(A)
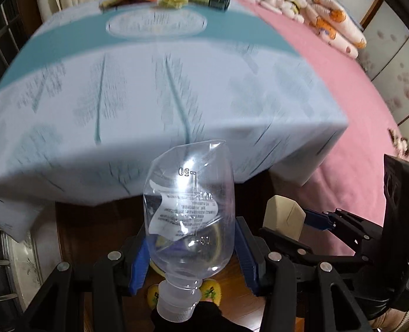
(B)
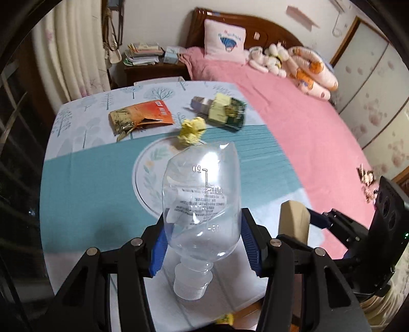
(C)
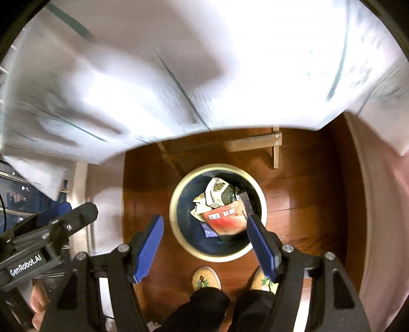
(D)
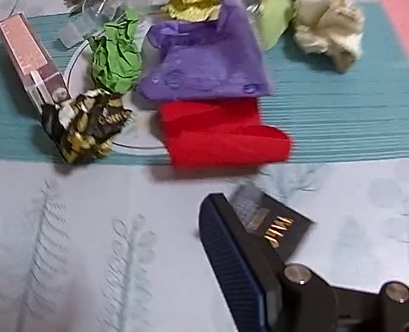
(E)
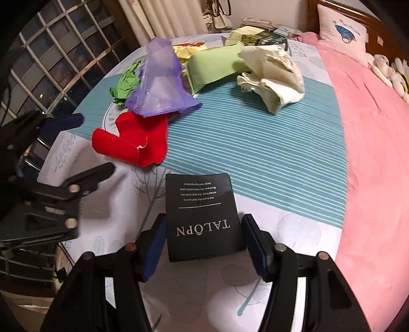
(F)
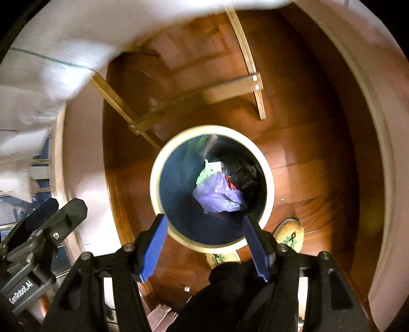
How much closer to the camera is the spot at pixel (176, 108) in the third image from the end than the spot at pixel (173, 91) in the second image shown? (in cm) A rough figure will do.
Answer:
12 cm
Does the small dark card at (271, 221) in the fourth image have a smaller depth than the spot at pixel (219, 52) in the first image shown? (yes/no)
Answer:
no
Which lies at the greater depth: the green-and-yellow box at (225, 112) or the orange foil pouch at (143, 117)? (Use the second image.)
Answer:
the green-and-yellow box
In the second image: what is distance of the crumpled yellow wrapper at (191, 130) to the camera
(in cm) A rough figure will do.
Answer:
roughly 33 cm
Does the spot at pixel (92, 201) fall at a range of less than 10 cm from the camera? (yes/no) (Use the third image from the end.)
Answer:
no
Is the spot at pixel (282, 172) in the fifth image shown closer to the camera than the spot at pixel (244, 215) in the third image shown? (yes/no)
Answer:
yes
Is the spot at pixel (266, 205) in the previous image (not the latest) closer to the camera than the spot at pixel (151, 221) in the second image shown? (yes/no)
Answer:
yes
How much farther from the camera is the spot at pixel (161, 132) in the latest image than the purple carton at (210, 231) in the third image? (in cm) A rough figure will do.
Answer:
14 cm
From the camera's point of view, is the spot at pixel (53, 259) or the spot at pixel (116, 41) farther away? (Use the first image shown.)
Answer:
the spot at pixel (53, 259)
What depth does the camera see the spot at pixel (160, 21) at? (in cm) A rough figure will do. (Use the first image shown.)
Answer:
roughly 26 cm
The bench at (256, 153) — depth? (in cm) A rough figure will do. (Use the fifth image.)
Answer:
roughly 15 cm
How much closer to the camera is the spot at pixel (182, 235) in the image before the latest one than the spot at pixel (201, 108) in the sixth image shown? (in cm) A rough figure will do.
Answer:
43 cm
